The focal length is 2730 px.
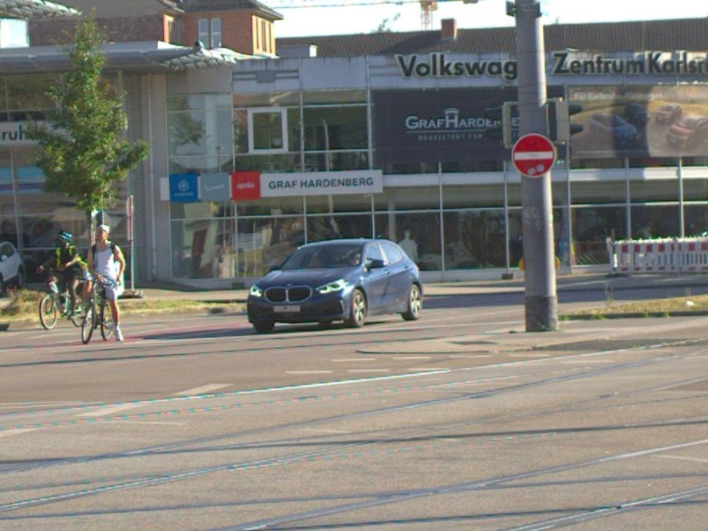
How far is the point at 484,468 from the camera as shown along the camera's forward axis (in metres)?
17.4

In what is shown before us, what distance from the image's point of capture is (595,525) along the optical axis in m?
13.9

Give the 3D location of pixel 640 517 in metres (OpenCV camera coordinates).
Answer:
(1.50, 1.31, 14.42)

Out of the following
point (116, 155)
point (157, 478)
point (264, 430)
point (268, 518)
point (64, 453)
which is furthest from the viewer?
point (116, 155)

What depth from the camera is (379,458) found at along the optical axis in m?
18.8

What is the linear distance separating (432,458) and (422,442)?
4.65 ft

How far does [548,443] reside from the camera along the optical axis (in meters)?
19.4

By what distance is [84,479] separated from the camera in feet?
57.6

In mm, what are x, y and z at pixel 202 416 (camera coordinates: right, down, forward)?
(-1301, 1293, 23504)

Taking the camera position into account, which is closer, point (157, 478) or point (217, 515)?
point (217, 515)

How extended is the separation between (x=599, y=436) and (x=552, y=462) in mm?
2367

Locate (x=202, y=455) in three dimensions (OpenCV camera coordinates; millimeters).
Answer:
(-1066, 1325, 19156)

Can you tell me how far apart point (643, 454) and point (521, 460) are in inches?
34.5

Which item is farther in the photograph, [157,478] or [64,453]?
[64,453]

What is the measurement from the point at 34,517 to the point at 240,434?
20.4 feet

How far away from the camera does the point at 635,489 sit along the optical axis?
51.5 ft

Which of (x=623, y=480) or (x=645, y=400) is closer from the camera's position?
(x=623, y=480)

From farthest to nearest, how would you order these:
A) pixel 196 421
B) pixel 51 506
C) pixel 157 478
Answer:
pixel 196 421
pixel 157 478
pixel 51 506

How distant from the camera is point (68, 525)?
14610mm

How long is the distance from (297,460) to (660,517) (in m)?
4.73

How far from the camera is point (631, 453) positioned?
18.3 metres

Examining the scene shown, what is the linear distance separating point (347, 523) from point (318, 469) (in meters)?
3.46

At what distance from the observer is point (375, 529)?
555 inches
